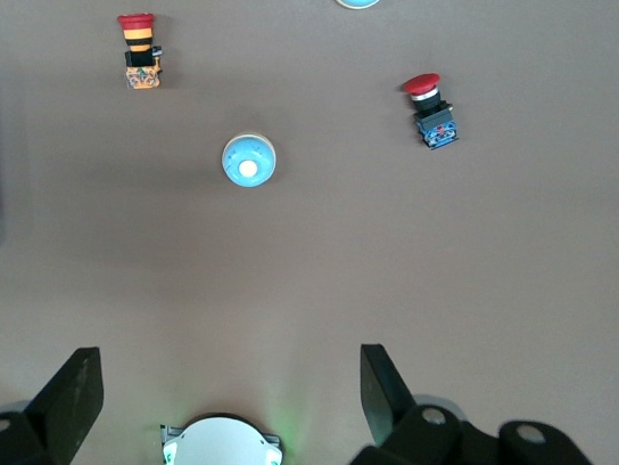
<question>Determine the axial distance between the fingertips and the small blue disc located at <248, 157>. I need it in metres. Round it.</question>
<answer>0.34</answer>
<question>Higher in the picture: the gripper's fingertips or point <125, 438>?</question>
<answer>the gripper's fingertips</answer>
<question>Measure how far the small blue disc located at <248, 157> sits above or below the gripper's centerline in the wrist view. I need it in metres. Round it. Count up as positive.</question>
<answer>0.06</answer>
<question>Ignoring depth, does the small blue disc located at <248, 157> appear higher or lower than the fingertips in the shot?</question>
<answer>higher</answer>
